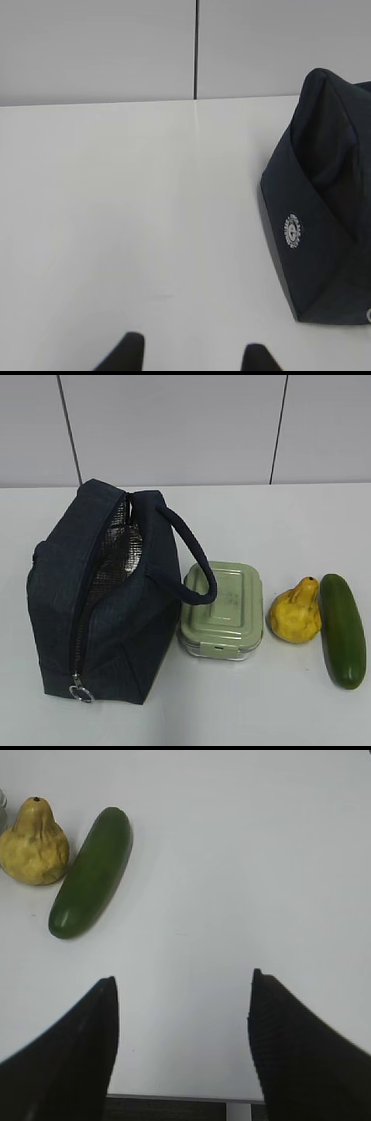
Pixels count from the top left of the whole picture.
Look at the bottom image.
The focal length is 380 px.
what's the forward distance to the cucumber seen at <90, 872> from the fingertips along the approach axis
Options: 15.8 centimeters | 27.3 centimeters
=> 27.3 centimeters
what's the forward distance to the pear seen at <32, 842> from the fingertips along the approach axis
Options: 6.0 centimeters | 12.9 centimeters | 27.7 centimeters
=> 27.7 centimeters
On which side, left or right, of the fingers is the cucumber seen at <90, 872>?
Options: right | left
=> left
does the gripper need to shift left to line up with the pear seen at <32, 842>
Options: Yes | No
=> Yes
